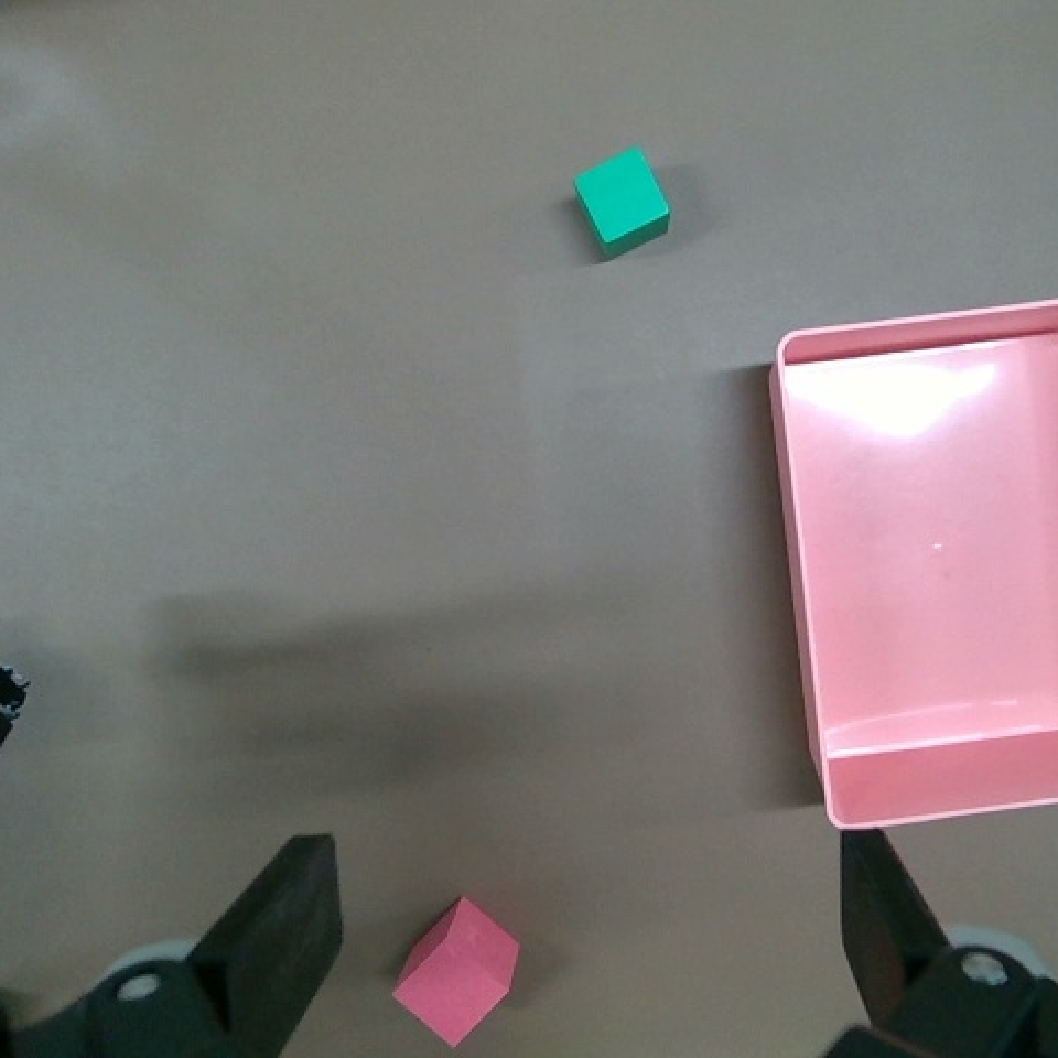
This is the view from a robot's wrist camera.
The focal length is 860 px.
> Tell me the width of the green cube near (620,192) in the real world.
2.0 inches
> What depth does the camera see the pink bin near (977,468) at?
24.9 inches
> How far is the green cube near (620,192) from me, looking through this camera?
22.4 inches
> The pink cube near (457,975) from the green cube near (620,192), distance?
21.7 inches
